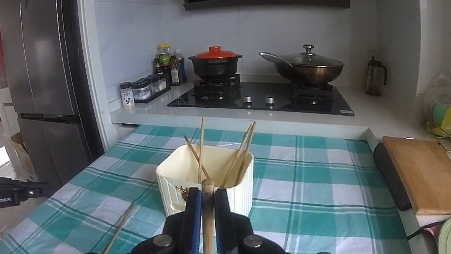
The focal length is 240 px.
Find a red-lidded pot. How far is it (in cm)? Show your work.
Pixel: (213, 64)
Edges: (192, 63), (237, 61)
Size in pixels = √((237 − 192)² + (63 − 61)²) = 45 px
Real size ≈ 20.4 cm
Depth = focal length × real size / size in pixels = 240 × 20.4 / 45 = 108.8 cm
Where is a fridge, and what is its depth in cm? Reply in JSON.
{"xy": [38, 61], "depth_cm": 97.7}
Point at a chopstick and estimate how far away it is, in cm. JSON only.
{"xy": [204, 168], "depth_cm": 49.6}
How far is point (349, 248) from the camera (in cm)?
33.4
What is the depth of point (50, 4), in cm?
80.6
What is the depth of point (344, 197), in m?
0.460
